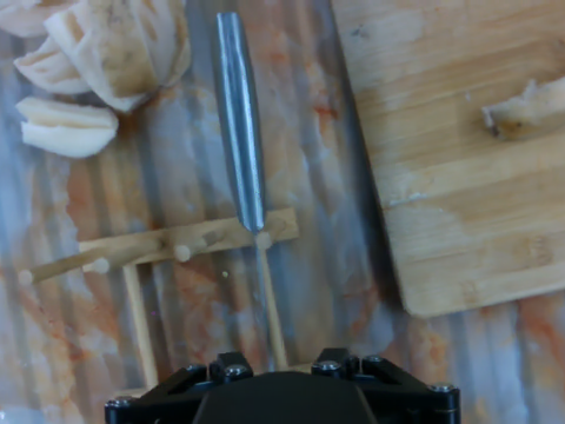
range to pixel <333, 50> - 377 mm
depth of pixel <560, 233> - 351 mm
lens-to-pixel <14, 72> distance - 399 mm
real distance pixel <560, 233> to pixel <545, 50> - 120 mm
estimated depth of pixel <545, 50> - 347 mm
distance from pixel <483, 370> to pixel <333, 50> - 250 mm
